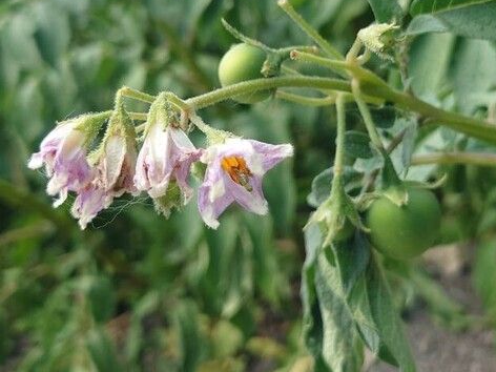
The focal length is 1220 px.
Operator: What's the span of the flower cluster at [152, 166] along its longest direction? Give it in meters.
Robot: 0.066 m
Operator: Grasp planning: width of the green fruit at [405, 224]? Give it in meters.
Robot: 0.019 m
